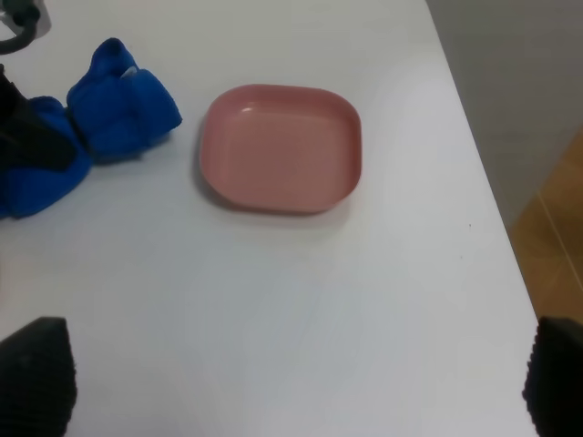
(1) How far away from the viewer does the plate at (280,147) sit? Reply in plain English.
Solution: The depth is 20.4 inches.
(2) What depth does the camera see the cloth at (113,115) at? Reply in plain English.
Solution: Its depth is about 17.7 inches.
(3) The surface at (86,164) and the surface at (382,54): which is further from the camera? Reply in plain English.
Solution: My answer is the surface at (382,54).
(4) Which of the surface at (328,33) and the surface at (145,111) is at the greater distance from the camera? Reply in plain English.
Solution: Looks like the surface at (328,33).
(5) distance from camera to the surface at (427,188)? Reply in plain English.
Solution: Approximately 20.0 inches.
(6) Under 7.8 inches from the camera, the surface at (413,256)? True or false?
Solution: False
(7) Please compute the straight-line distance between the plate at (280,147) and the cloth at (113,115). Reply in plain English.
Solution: That's roughly 5.9 inches.
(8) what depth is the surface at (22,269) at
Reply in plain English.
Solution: Close to 16.4 inches.
